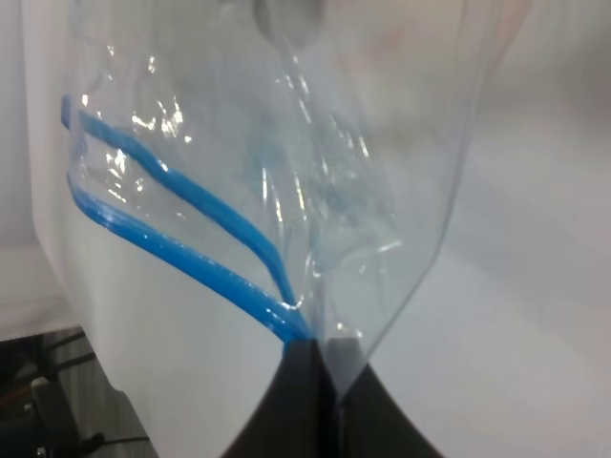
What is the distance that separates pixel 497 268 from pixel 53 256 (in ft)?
2.26

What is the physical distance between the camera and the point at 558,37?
15.9cm

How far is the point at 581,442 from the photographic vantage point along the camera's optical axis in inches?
6.57

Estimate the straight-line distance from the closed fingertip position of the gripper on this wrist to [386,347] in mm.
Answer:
119

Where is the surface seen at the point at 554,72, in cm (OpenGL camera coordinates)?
(7.0, 4.4, -16.2)

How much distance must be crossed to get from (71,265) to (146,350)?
0.25 metres

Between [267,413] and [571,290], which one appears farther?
[571,290]

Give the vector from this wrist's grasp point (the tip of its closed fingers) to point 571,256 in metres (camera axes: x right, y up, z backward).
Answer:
(0.070, 0.024, -0.042)

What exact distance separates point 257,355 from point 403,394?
0.12 metres

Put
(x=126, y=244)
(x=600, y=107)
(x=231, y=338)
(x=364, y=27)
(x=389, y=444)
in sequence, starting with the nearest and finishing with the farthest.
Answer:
(x=389, y=444) → (x=600, y=107) → (x=364, y=27) → (x=231, y=338) → (x=126, y=244)

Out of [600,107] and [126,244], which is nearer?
[600,107]

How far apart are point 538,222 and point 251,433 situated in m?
0.12

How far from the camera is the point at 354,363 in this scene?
10.3 cm

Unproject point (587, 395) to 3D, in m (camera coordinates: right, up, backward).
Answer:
(0.080, -0.046, -0.163)

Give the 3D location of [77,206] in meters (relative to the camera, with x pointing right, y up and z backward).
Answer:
(-0.240, 0.028, -0.616)

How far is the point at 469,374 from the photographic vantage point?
0.654 ft

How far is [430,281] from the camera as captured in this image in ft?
0.69

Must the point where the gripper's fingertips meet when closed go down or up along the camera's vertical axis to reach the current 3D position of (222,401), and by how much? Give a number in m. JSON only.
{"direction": "down", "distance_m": 0.077}

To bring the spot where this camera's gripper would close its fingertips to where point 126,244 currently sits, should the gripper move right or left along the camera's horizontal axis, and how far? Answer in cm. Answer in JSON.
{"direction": "left", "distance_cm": 15.7}

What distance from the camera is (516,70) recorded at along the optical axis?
0.17 m

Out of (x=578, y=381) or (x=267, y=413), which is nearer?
(x=267, y=413)

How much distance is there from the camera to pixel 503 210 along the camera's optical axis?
0.18 meters

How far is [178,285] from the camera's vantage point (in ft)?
1.35

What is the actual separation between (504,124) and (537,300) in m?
0.05

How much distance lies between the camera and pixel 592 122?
154 millimetres

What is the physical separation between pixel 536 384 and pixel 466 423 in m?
0.04

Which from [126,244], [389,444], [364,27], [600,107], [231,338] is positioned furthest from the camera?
[126,244]
